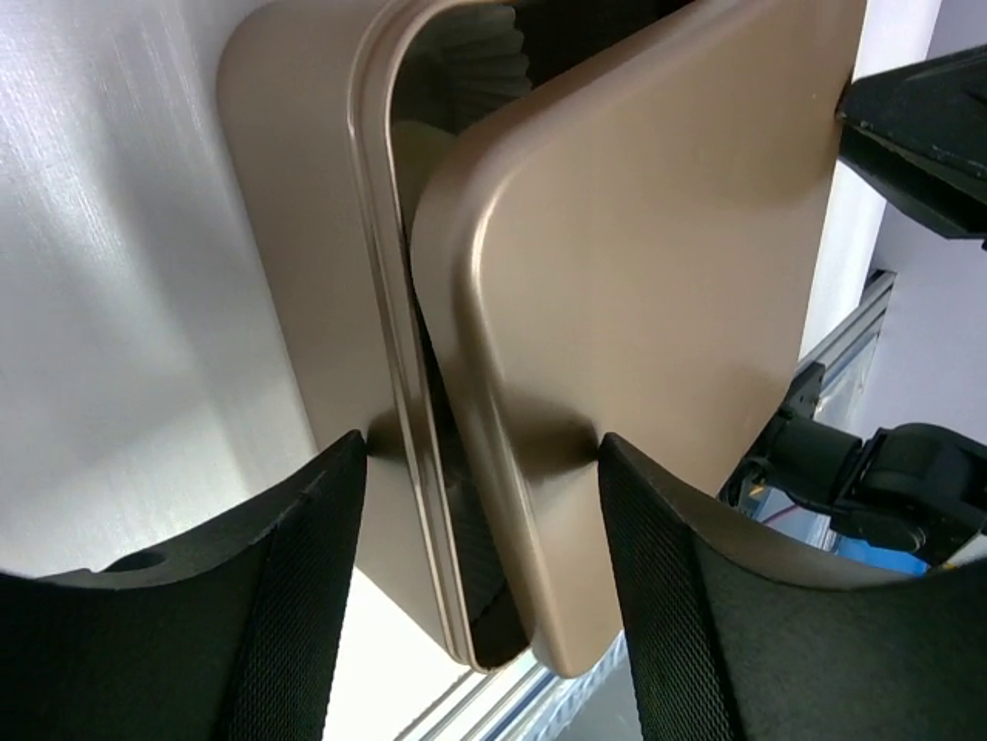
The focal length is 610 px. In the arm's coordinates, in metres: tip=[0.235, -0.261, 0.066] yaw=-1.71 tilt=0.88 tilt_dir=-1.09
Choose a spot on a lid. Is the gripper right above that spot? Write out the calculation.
Lid: at (648, 232)
Spot straight below the gripper: (481, 447)
Error right in the image ≈ 0.034 m
Error up in the image ≈ 0.051 m
Image right, in the arm's axes = (cos(yaw), sin(yaw)) = (cos(-1.71), sin(-1.71)) = (-0.139, -0.990)
Image up, in the arm's axes = (-sin(yaw), cos(yaw)) = (0.990, -0.139)
Move = error right · image right + error up · image up = 0.034 · (-0.139, -0.990) + 0.051 · (0.990, -0.139) = (0.046, -0.041) m
Goal = tip + move = (0.235, -0.261) + (0.046, -0.041) = (0.281, -0.302) m
Distance to move = √(0.046² + (-0.041)²) = 0.062 m
Lined up (within 0.02 m)? 0.062 ≥ 0.02, so no
